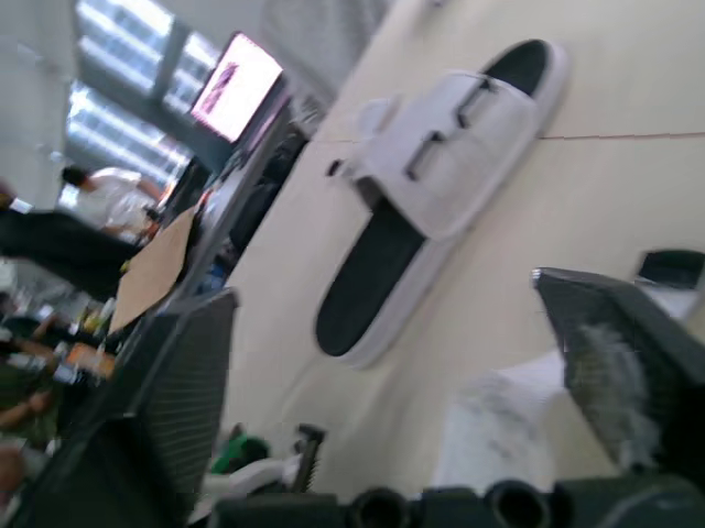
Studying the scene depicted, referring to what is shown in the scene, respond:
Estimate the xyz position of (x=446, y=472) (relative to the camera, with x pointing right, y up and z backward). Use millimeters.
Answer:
(39, -87, -182)

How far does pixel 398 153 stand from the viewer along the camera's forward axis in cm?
28.1

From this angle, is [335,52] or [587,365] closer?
[587,365]

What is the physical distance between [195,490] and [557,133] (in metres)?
0.282

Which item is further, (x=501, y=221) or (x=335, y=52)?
(x=335, y=52)

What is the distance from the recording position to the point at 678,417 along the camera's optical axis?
63mm

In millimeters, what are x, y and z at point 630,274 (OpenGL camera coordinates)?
(121, -3, -186)

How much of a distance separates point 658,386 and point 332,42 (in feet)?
3.273

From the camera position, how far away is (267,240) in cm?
69.6

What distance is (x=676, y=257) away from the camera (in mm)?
174

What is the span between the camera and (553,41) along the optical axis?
0.326m

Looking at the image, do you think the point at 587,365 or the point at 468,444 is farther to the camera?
the point at 468,444

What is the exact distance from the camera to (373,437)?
26.3 centimetres

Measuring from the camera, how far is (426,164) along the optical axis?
0.886 feet

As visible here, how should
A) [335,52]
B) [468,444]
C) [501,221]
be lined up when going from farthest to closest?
[335,52] → [501,221] → [468,444]

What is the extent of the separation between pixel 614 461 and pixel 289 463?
16.8cm

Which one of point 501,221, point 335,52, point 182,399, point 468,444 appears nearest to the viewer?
point 182,399

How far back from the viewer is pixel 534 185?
0.869 feet

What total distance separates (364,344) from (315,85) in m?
0.873

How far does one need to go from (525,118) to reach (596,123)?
0.043 metres

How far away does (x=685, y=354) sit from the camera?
0.203ft

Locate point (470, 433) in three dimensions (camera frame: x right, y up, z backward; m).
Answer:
(0.050, -0.072, -0.186)
